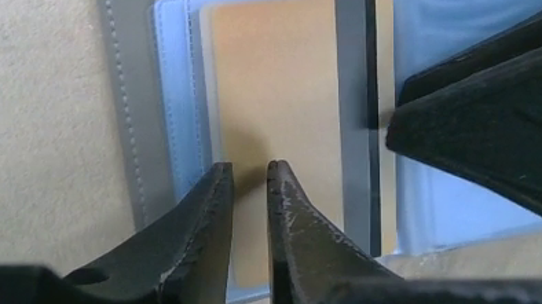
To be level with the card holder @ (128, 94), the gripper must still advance 1.7 centimeters.
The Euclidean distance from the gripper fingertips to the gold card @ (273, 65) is 3.2 centimeters.
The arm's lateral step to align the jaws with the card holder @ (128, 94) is 3.4 centimeters left.
